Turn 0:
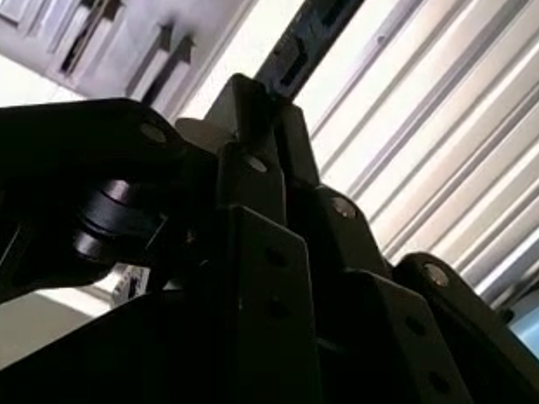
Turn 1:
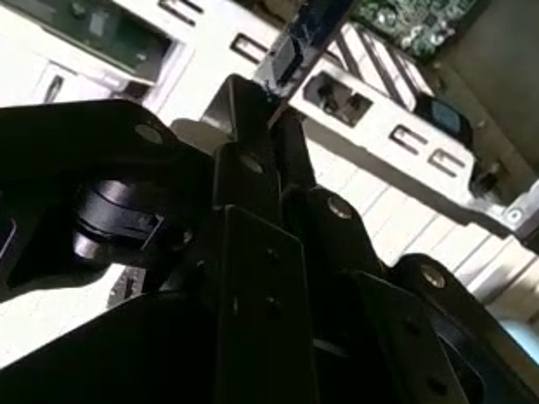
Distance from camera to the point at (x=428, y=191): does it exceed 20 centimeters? yep
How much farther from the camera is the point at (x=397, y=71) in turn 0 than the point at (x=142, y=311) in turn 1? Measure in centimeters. 23.3 centimeters
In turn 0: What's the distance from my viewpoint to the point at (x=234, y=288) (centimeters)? approximately 8.1 centimeters
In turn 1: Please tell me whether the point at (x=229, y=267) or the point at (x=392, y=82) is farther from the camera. the point at (x=392, y=82)
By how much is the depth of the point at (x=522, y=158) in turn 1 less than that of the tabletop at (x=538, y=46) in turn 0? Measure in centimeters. 4.4 centimeters
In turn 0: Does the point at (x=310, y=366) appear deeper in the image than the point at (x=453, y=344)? nope
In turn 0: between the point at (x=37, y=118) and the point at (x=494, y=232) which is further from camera the point at (x=494, y=232)
